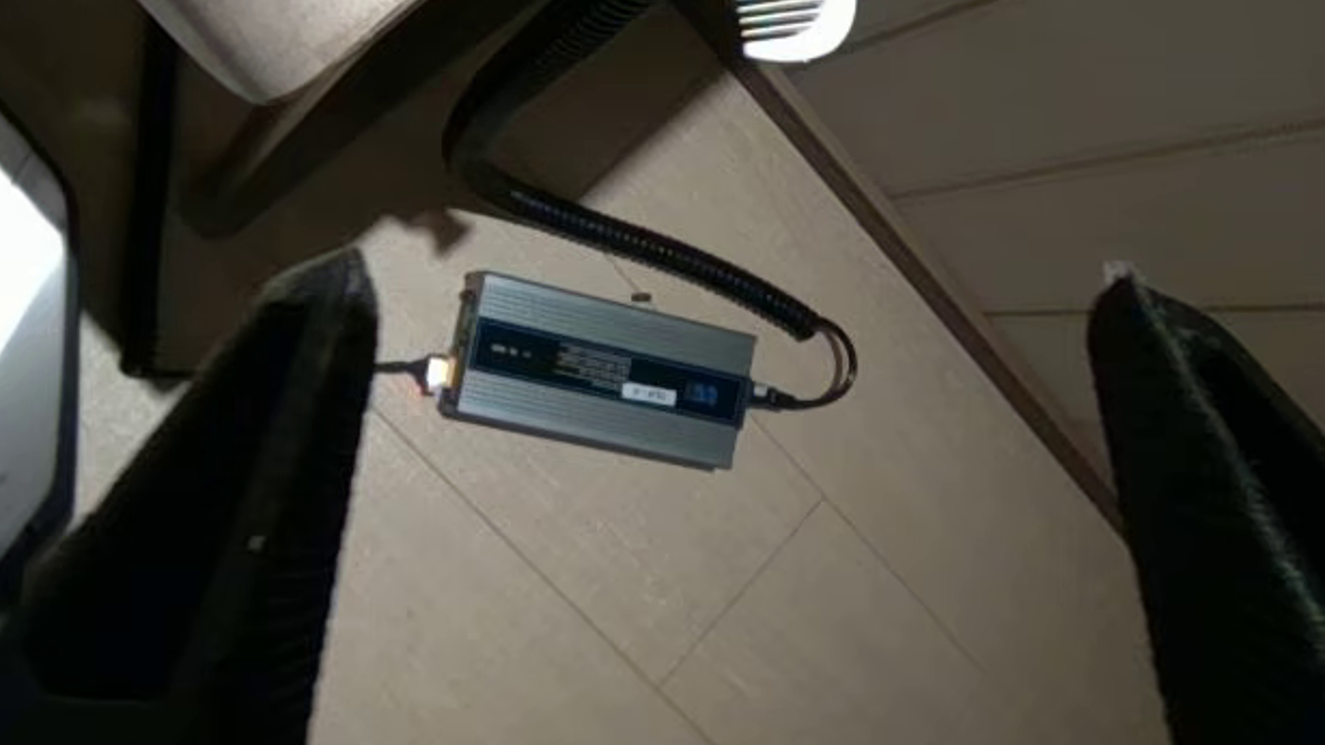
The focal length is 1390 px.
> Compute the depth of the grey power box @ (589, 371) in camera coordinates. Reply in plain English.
Approximately 1.016 metres.
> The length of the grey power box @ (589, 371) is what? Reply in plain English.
That's around 0.226 metres.
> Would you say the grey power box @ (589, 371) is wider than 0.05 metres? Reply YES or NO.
YES
